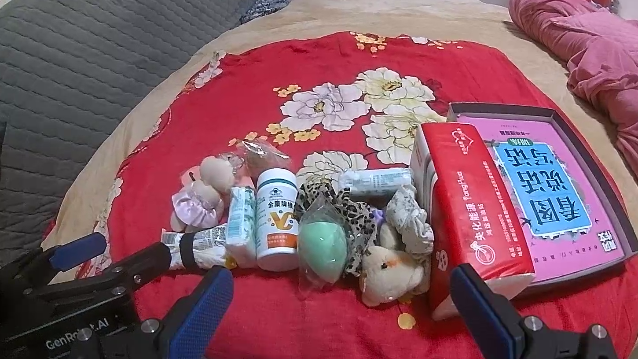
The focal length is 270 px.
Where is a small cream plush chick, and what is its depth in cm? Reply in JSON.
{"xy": [390, 274], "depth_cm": 21.7}
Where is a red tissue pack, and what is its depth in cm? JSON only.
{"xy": [459, 185], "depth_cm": 21.7}
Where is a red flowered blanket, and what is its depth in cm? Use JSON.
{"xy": [342, 101], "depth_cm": 47.6}
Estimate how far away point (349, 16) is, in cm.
93.8
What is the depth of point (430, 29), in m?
0.780
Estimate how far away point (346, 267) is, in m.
0.231
